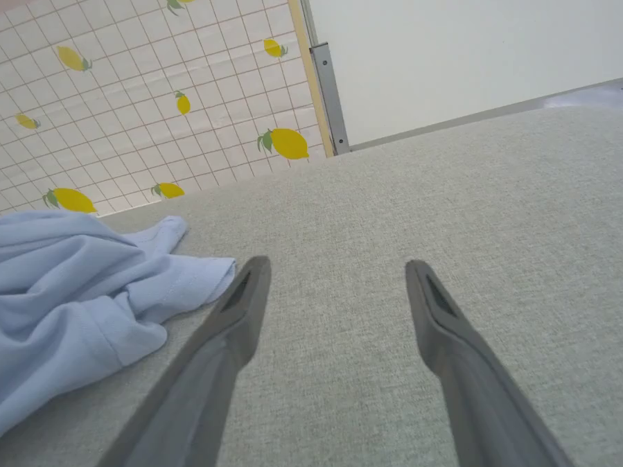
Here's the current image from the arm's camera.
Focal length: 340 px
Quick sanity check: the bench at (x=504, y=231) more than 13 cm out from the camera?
yes

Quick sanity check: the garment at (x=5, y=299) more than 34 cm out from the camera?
no

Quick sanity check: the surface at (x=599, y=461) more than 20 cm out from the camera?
no

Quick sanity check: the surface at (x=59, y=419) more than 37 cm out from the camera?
no

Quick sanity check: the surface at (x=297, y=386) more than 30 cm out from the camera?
no

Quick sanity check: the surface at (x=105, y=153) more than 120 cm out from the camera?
no

